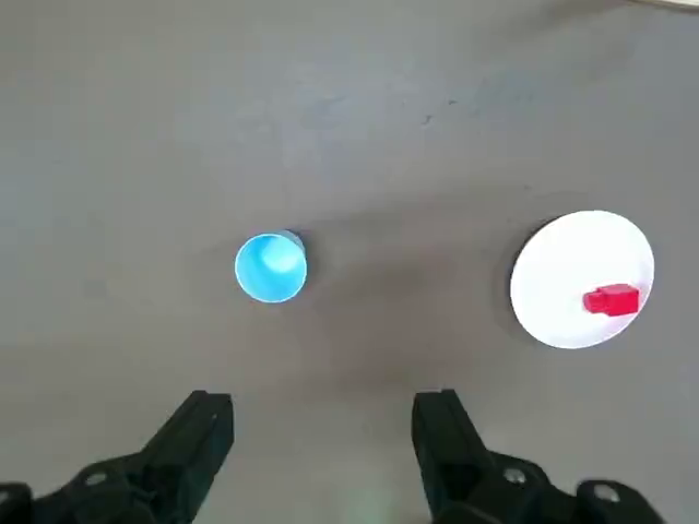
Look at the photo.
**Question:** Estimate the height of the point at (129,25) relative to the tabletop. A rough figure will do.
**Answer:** approx. 0mm

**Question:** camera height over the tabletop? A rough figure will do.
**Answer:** approx. 518mm

